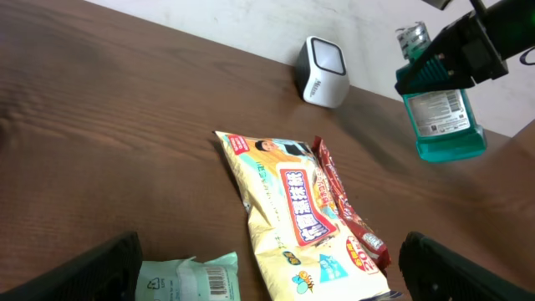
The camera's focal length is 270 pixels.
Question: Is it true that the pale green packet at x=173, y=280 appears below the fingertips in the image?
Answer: Yes.

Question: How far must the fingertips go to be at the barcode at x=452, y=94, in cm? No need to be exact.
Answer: About 33 cm.

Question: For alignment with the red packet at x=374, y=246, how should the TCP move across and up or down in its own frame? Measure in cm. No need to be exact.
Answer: The sideways and vertical offset from the gripper's axis to the red packet at x=374, y=246 is 11 cm right and 14 cm down.

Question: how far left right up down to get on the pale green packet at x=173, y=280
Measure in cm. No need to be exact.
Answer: 7 cm left and 9 cm down, then it's aligned.

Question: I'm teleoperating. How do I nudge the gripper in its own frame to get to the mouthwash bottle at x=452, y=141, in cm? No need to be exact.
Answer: In the gripper's frame, the offset from the fingertips to the mouthwash bottle at x=452, y=141 is 23 cm right, 7 cm down and 24 cm forward.

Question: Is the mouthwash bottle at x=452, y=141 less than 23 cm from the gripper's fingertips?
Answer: No.

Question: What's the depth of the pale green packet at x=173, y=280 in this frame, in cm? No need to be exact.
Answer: Depth: 19 cm.

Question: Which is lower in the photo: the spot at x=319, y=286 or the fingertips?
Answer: The spot at x=319, y=286 is lower in the photo.

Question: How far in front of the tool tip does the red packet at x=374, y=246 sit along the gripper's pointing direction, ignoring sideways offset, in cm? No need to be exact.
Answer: About 13 cm, forward only.

